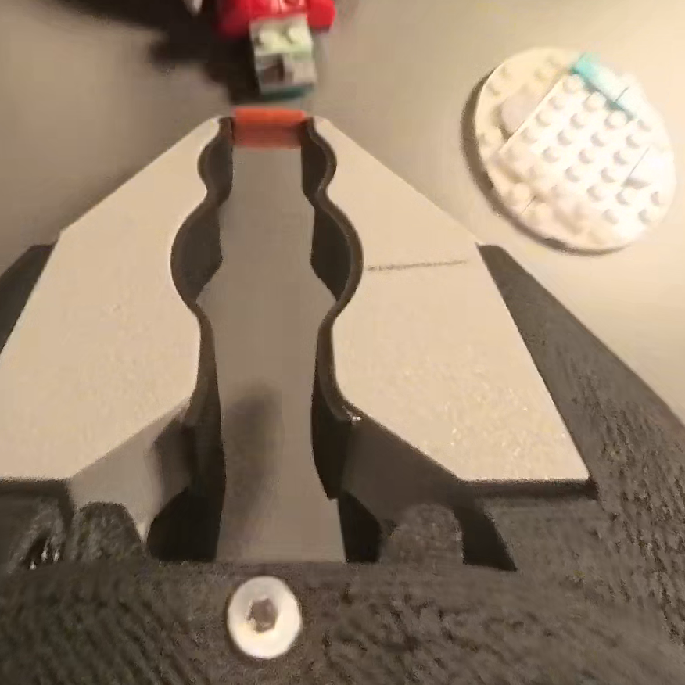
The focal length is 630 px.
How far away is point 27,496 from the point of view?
0.218 feet

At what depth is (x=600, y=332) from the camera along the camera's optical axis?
182 mm

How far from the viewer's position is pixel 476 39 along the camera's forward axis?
0.186 meters

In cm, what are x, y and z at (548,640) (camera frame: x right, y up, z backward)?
(1.5, -2.1, -5.8)

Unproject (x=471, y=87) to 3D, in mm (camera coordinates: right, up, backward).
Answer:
(39, 79, -183)

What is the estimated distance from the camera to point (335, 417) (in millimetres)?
76

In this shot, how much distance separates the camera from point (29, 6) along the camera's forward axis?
146 millimetres

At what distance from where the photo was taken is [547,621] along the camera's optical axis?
0.059 m

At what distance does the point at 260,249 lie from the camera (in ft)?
0.515

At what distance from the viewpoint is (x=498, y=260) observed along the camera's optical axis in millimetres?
96

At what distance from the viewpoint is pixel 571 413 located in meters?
0.078
